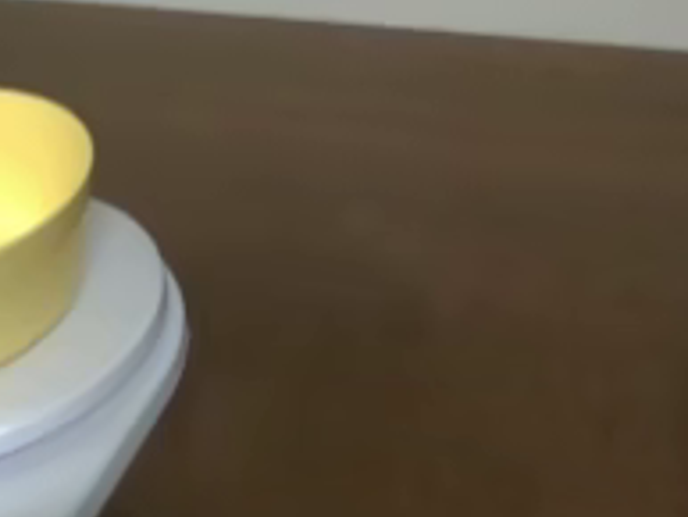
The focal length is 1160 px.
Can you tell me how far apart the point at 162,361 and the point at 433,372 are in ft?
0.298

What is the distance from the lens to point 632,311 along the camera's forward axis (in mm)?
418

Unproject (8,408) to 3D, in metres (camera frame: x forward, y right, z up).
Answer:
(0.332, -0.094, -0.041)

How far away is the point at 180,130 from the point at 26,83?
0.349 ft

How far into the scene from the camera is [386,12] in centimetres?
64.4

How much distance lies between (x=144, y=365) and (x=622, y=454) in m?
0.149

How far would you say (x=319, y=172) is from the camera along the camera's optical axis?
0.511m

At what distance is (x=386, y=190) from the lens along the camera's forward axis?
0.497 m

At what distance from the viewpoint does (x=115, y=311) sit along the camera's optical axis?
1.204 feet

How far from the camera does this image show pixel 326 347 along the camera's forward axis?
408 mm

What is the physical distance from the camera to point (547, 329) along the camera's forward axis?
0.410 m

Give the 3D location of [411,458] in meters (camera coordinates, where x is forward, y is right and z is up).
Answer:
(0.361, 0.021, -0.060)

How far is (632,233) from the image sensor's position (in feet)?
1.513

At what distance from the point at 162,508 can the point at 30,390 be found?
5.2cm

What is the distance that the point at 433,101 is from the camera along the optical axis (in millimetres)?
565

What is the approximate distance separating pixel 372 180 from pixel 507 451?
0.176 m

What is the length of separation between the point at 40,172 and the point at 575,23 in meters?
0.339

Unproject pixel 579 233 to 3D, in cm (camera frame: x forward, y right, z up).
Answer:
(46.3, 9.4, 1.1)
